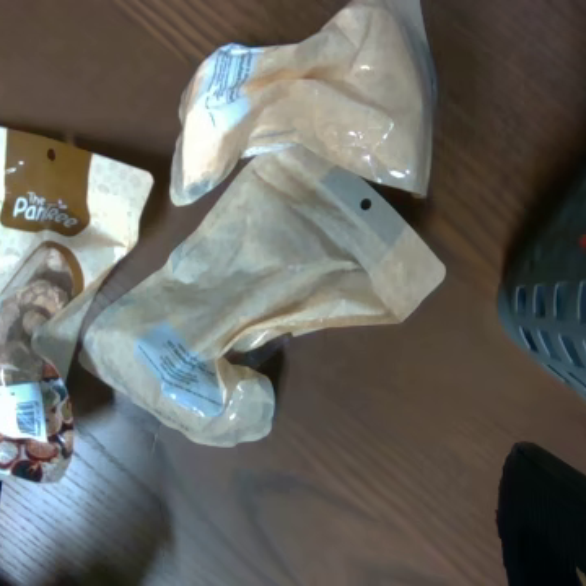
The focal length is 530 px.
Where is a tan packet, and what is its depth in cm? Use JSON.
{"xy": [303, 259], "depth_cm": 33.6}
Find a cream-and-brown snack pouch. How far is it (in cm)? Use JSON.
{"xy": [43, 201], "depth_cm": 35.8}
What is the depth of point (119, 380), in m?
0.353
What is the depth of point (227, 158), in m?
0.347
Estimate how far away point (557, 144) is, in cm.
38.0
